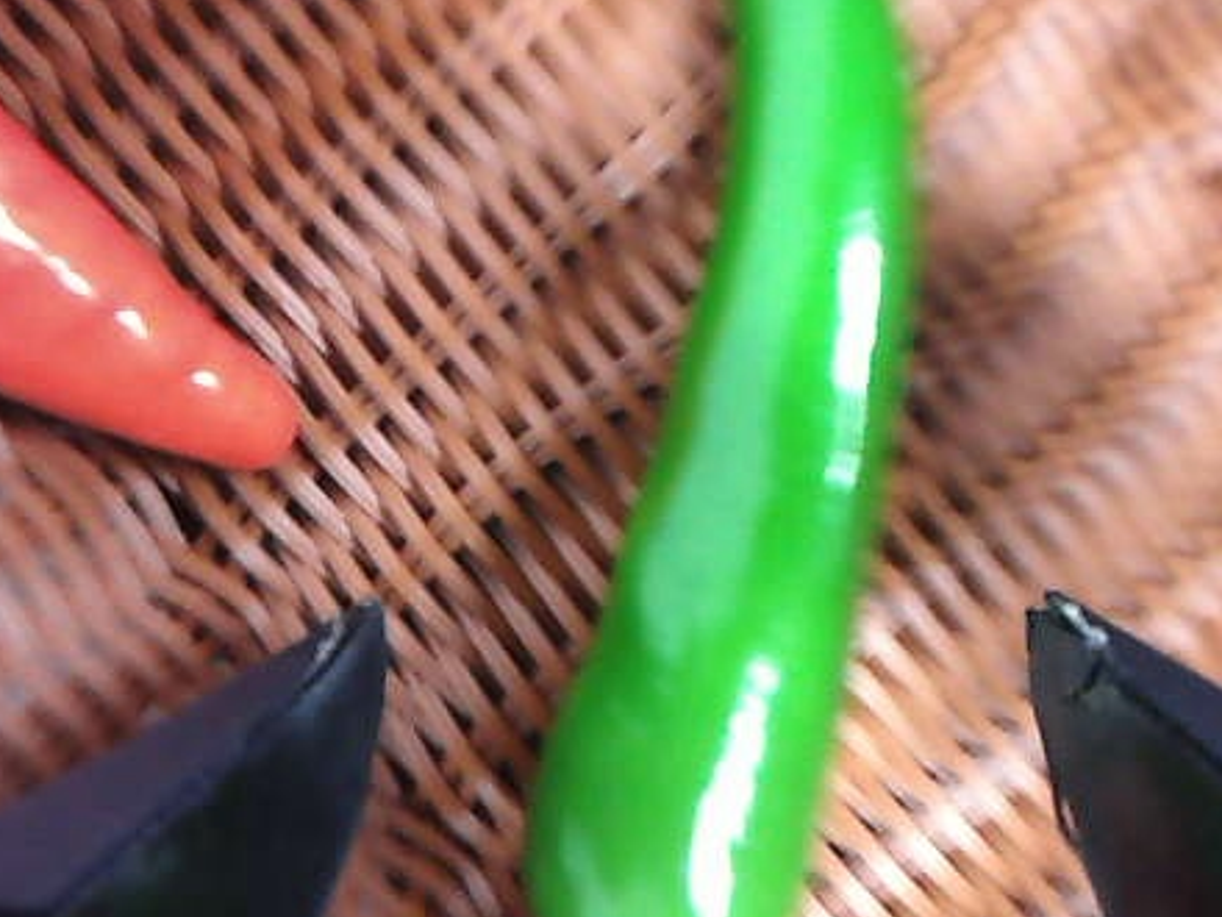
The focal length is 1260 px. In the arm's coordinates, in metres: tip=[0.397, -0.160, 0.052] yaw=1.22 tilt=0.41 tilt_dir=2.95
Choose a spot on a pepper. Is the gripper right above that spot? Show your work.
Pepper: pixel (748, 440)
Going straight down, the gripper lands at: (715, 632)
Gap right in the image ≈ 0.004 m
Gap up in the image ≈ 0.021 m
Image right, in the arm's axes = (cos(yaw), sin(yaw)) = (cos(1.22), sin(1.22)) = (0.344, 0.939)
Image up, in the arm's axes = (-sin(yaw), cos(yaw)) = (-0.939, 0.344)
Move = gap right × image right + gap up × image up = 0.004 × (0.344, 0.939) + 0.021 × (-0.939, 0.344) = (-0.018, 0.011) m
New position = tip + move = (0.397, -0.160) + (-0.018, 0.011) = (0.379, -0.149) m
Length of the move = √((-0.018)² + 0.011²) = 0.021 m
Lined up (within 0.02 m)? 0.021 ≥ 0.02, so no
